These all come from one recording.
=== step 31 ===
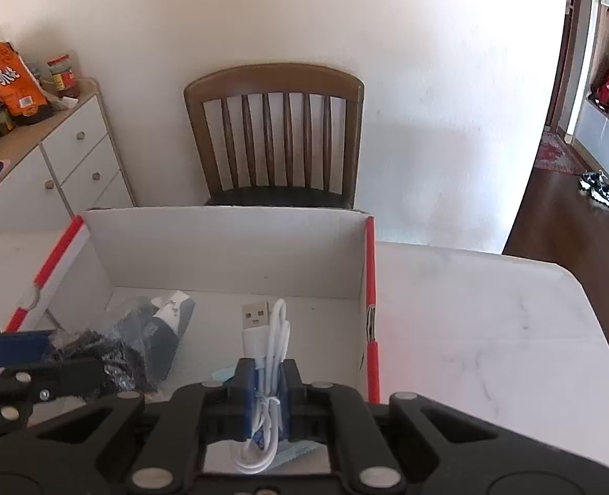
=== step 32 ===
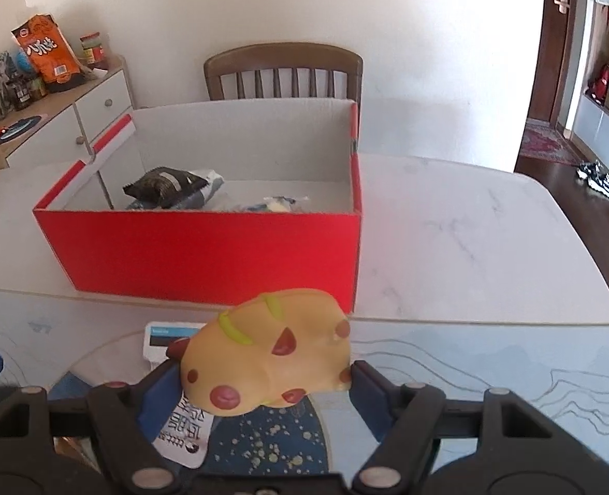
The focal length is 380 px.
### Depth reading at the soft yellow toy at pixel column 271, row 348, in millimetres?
The soft yellow toy at pixel column 271, row 348 is at a depth of 124 millimetres.

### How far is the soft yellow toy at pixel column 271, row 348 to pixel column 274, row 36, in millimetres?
The distance from the soft yellow toy at pixel column 271, row 348 to pixel column 274, row 36 is 1091 millimetres.

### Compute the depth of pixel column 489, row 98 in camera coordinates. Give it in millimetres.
From the lens, pixel column 489, row 98 is about 1047 millimetres away.

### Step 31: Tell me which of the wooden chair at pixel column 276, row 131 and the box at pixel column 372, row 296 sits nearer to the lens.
Comparing the wooden chair at pixel column 276, row 131 with the box at pixel column 372, row 296, the nearer to the camera is the box.

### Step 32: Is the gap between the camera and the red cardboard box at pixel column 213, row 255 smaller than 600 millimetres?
yes

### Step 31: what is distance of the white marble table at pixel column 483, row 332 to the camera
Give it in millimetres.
The depth of the white marble table at pixel column 483, row 332 is 354 millimetres.

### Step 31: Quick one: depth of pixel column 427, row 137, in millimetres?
Pixel column 427, row 137 appears at a camera distance of 1021 millimetres.

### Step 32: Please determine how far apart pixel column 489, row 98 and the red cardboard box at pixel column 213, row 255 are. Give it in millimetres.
Between pixel column 489, row 98 and the red cardboard box at pixel column 213, row 255, the distance is 1107 millimetres.

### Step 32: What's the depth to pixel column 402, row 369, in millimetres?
From where the picture was taken, pixel column 402, row 369 is about 286 millimetres away.

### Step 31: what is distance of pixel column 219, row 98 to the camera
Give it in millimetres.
Looking through the camera, pixel column 219, row 98 is about 929 millimetres away.

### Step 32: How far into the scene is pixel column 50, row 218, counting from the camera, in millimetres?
The depth at pixel column 50, row 218 is 279 millimetres.

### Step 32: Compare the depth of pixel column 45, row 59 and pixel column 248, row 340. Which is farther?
Of the pair pixel column 45, row 59 and pixel column 248, row 340, the one farther out is pixel column 45, row 59.

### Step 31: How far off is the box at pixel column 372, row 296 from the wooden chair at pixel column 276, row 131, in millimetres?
distance from the wooden chair at pixel column 276, row 131 to the box at pixel column 372, row 296 is roughly 856 millimetres

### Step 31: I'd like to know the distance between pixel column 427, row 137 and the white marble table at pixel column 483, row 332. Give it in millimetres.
distance from pixel column 427, row 137 to the white marble table at pixel column 483, row 332 is roughly 792 millimetres

